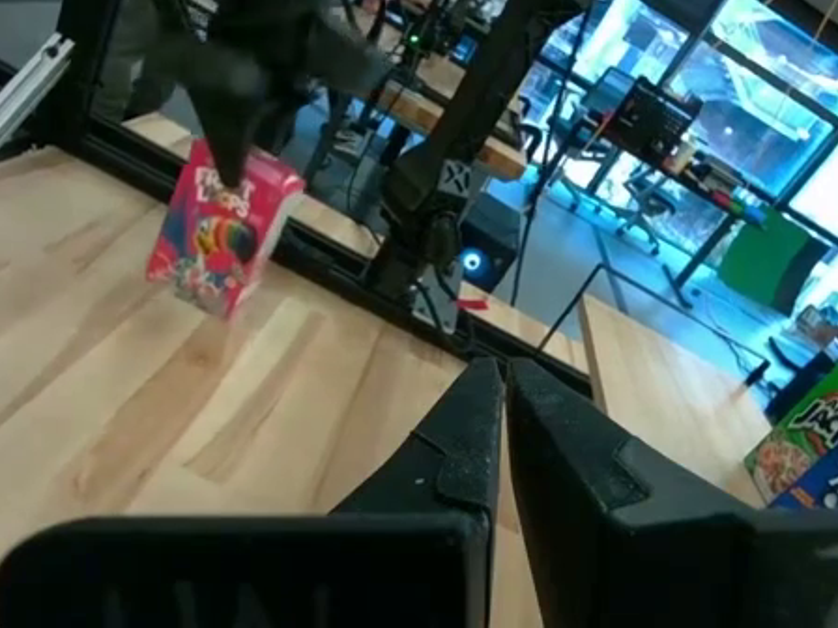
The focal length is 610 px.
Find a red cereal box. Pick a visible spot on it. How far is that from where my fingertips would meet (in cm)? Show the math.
Where the fingertips would meet: pixel (515, 388), depth ≈ 10.9 cm
Red cereal box: pixel (221, 227), depth ≈ 43.6 cm
Ahead = object depth - fingertip depth = 43.6 - 10.9 = 32.7 cm
Right of the fingertips ≈ -17.9 cm
Down from the fingertips ≈ -6.0 cm
Total distance = sqrt(ahead^2 + right^2 + down^2) = sqrt(32.7^2 + (-17.9)^2 + (-6.0)^2) = 37.8 cm
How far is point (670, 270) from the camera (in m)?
4.203
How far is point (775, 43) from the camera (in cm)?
403.1
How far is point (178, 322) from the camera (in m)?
0.488
